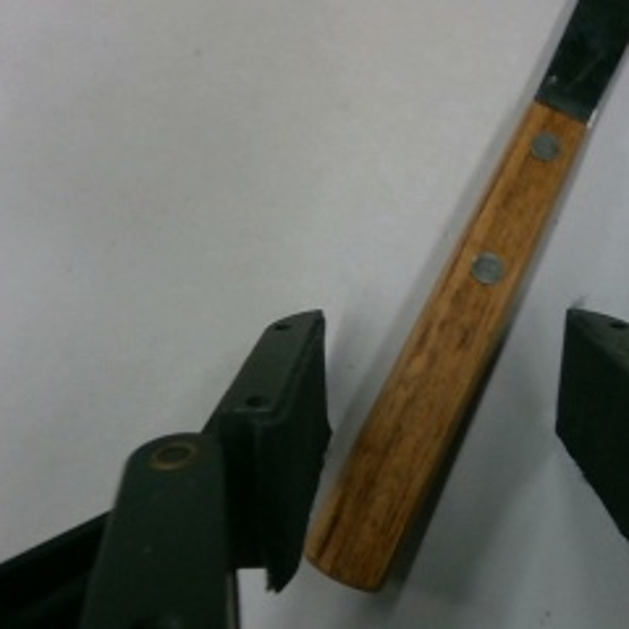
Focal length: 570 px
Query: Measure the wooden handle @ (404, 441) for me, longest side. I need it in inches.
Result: Looks like 3.8 in.
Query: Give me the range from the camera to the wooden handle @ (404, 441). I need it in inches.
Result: The camera is 4.1 in from the wooden handle @ (404, 441).
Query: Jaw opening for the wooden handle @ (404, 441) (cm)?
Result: Around 1.5 cm, I'd say.
